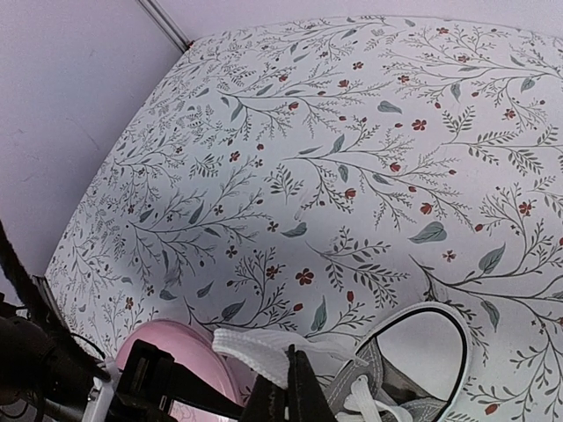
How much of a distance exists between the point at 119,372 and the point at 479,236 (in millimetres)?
293

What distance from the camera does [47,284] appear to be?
0.51m

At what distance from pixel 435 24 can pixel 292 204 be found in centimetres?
35.2

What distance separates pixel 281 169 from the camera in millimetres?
348

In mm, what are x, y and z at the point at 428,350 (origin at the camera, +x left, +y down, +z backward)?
(-95, 92, -165)

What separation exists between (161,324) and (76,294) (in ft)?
0.92

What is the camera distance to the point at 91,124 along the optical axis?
0.61 m

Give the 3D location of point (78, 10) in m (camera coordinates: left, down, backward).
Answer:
(0.471, -0.458, -0.474)

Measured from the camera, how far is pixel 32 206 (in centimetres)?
53.2

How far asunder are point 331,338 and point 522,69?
379 mm

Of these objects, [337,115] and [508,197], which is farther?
[337,115]

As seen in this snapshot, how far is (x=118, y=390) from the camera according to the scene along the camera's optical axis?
0.437 feet

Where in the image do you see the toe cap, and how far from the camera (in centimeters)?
(422,347), 16.8 centimeters

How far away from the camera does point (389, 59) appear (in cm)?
35.6

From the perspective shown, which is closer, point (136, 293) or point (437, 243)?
point (437, 243)

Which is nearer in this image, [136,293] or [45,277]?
[136,293]

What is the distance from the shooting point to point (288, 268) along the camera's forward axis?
287 millimetres

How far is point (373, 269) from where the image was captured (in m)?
0.25
